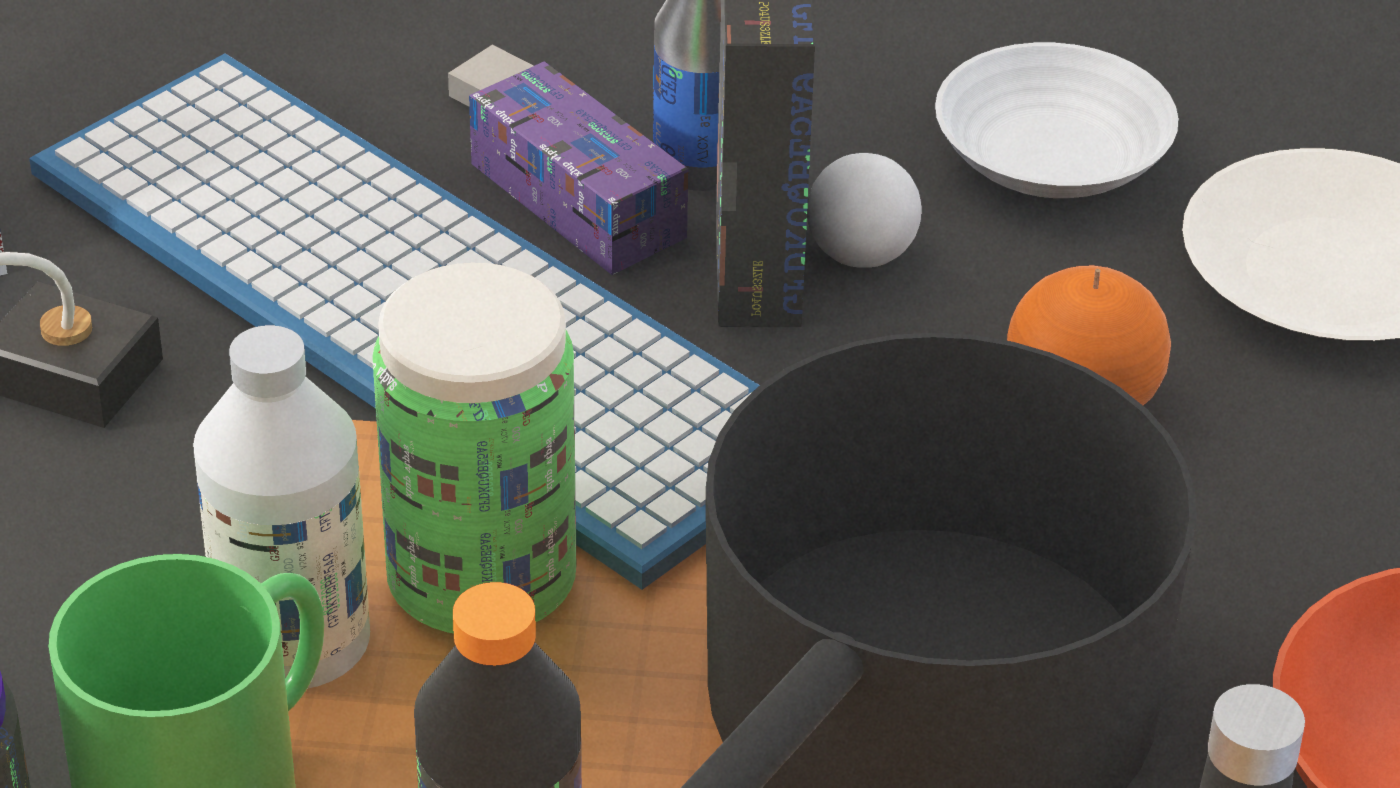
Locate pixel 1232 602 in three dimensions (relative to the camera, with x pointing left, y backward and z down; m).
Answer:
(-0.237, -1.452, 0.093)

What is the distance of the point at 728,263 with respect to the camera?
156.4 cm

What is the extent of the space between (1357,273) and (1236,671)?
0.946 feet

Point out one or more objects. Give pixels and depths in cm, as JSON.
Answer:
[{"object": "box", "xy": [579, 167], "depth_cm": 161.2}, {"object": "mug", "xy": [178, 661], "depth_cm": 134.1}]

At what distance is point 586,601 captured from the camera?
4.734 feet

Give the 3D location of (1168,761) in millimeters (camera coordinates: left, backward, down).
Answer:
(-198, -1379, 155)

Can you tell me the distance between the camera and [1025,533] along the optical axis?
4.794ft

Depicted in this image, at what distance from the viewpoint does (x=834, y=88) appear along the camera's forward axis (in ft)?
5.718

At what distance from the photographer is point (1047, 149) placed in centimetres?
169.8

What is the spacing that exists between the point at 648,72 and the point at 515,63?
0.075 m

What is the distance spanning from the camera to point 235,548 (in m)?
1.349

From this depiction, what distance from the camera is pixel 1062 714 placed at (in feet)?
4.229

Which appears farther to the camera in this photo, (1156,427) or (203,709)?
(1156,427)

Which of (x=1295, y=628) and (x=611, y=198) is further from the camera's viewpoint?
(x=611, y=198)

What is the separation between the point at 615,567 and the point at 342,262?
9.52 inches

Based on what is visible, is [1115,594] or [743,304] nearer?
[1115,594]

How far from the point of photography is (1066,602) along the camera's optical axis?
1.442 meters

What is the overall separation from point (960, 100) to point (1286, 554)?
1.130 feet
